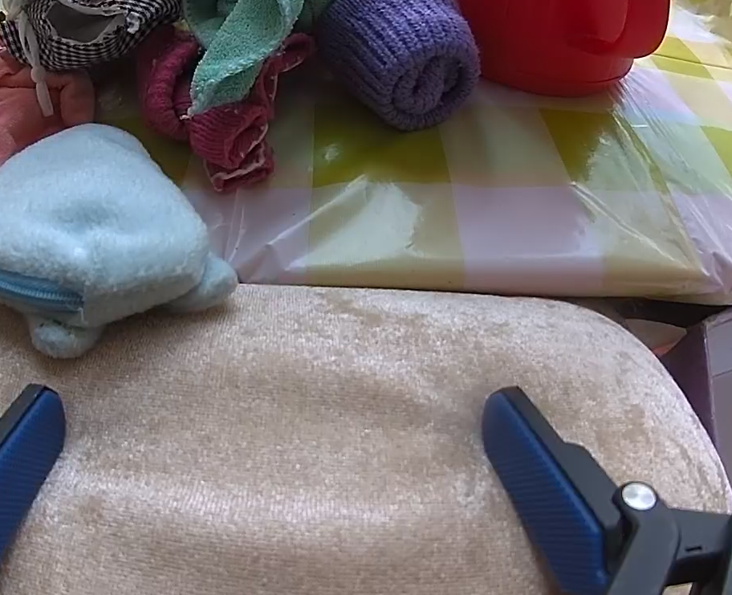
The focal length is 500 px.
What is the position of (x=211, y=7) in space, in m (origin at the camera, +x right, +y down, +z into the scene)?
(-0.065, -0.130, 0.186)

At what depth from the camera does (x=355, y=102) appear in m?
0.22

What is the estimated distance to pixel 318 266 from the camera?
171 mm

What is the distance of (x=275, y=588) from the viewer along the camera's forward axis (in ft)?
0.27

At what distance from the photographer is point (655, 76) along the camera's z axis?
0.834 ft

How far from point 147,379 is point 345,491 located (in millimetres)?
56

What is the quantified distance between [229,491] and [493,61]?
8.82 inches

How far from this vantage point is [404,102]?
18.8 centimetres

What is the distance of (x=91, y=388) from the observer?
10.9cm

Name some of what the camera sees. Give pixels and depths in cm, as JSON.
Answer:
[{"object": "beige stool", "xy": [266, 472], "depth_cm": 10.1}, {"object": "light blue plush zip pouch", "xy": [82, 239], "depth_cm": 10.5}, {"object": "purple roll", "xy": [403, 55], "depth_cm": 17.2}]

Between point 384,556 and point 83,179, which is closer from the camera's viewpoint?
point 384,556

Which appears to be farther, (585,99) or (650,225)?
(585,99)

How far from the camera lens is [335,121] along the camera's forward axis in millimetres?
212

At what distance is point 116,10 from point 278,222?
0.374 ft

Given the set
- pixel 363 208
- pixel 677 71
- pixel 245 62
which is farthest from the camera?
pixel 677 71

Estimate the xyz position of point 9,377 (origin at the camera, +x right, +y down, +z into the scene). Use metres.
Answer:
(-0.093, 0.024, 0.105)

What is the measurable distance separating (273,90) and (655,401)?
0.585 ft

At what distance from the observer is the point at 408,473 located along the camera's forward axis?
4.14 inches
